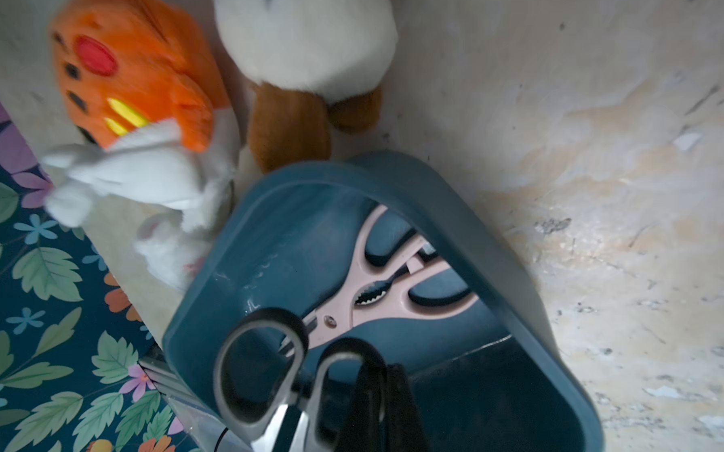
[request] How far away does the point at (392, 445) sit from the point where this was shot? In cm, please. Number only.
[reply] 6.2
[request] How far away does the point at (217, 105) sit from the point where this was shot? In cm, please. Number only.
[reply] 12.8
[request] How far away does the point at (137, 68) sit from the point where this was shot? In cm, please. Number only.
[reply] 10.9
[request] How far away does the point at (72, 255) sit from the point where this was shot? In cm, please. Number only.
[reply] 36.9
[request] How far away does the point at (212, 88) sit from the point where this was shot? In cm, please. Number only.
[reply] 12.4
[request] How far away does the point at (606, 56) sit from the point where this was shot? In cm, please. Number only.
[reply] 9.3
